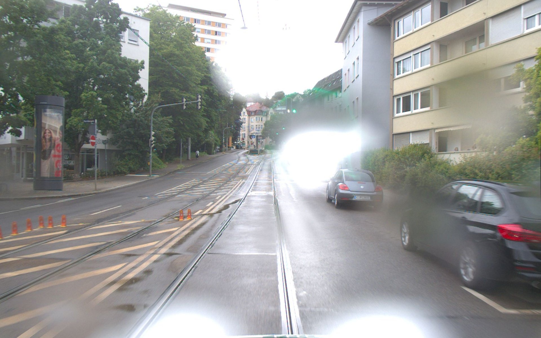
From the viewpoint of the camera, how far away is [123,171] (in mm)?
38242

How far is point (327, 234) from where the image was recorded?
1059 centimetres

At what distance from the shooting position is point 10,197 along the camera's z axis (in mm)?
22027

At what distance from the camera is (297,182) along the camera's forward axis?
31344 millimetres

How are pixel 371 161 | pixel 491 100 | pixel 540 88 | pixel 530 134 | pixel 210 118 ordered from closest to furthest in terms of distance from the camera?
pixel 540 88 → pixel 530 134 → pixel 491 100 → pixel 371 161 → pixel 210 118

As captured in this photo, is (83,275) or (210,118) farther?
(210,118)

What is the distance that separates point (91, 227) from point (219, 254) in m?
5.29

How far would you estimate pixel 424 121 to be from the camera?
101 feet

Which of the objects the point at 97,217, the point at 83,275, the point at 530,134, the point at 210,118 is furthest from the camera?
the point at 210,118

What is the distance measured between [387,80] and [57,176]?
25299 mm

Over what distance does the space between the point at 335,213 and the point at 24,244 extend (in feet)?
30.6

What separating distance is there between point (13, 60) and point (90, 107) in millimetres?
8387

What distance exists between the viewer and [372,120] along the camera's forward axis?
36801mm

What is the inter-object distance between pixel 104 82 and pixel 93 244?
27.0m

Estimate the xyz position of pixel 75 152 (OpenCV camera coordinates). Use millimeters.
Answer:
(-18356, -1238, 41843)

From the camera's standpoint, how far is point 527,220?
5410mm

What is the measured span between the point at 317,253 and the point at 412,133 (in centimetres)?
2575

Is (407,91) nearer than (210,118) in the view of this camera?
Yes

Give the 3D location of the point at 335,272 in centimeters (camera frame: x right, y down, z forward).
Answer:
(88, 148, 663)

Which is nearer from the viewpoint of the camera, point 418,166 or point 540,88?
point 540,88

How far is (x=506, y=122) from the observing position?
17.1 meters

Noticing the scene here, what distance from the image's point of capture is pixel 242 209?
52.8 feet

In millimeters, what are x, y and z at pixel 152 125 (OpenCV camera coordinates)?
(-10210, -3238, 37995)
